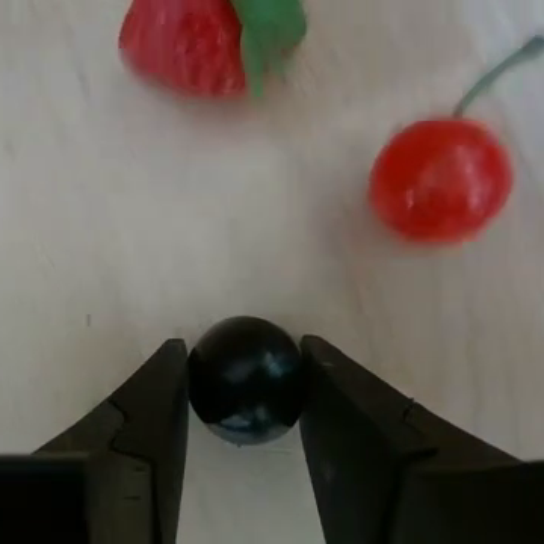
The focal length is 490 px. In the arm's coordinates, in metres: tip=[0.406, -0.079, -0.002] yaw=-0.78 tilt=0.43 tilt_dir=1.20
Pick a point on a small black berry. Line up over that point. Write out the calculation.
Small black berry: at (245, 377)
Spot straight below the gripper: (246, 362)
Gap right in the picture ~ 0.002 m
Gap up in the picture ~ -0.001 m
Picture right, in the arm's axes = (cos(yaw), sin(yaw)) = (cos(-0.78), sin(-0.78)) = (0.711, -0.703)
Picture up, in the arm's axes = (-sin(yaw), cos(yaw)) = (0.703, 0.711)
Move = gap right * picture right + gap up * picture up = 0.002 * (0.711, -0.703) + (-0.001) * (0.703, 0.711) = (0.001, -0.002) m
Goal = tip + move = (0.406, -0.079) + (0.001, -0.002) = (0.407, -0.081) m
Distance to move = sqrt(0.001**2 + (-0.002)**2) = 0.002 m
Already lined up (within 0.02 m)? 0.002 < 0.02, so yes
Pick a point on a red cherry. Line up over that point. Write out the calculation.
Red cherry: at (440, 179)
Spot straight below the gripper: (246, 362)
Gap right in the picture ~ 0.036 m
Gap up in the picture ~ 0.034 m
Picture right, in the arm's axes = (cos(yaw), sin(yaw)) = (cos(-0.78), sin(-0.78)) = (0.711, -0.703)
Picture up, in the arm's axes = (-sin(yaw), cos(yaw)) = (0.703, 0.711)
Move = gap right * picture right + gap up * picture up = 0.036 * (0.711, -0.703) + 0.034 * (0.703, 0.711) = (0.049, -0.001) m
Goal = tip + move = (0.406, -0.079) + (0.049, -0.001) = (0.455, -0.080) m
Distance to move = sqrt(0.049**2 + (-0.001)**2) = 0.049 m
Already lined up (within 0.02 m)? 0.049 >= 0.02, so no
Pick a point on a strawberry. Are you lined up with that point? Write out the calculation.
Strawberry: at (195, 43)
Spot straight below the gripper: (246, 362)
Gap right in the picture ~ -0.006 m
Gap up in the picture ~ 0.060 m
Picture right, in the arm's axes = (cos(yaw), sin(yaw)) = (cos(-0.78), sin(-0.78)) = (0.711, -0.703)
Picture up, in the arm's axes = (-sin(yaw), cos(yaw)) = (0.703, 0.711)
Move = gap right * picture right + gap up * picture up = -0.006 * (0.711, -0.703) + 0.060 * (0.703, 0.711) = (0.038, 0.047) m
Goal = tip + move = (0.406, -0.079) + (0.038, 0.047) = (0.444, -0.032) m
Distance to move = sqrt(0.038**2 + 0.047**2) = 0.060 m
Lined up (within 0.02 m)? 0.060 >= 0.02, so no
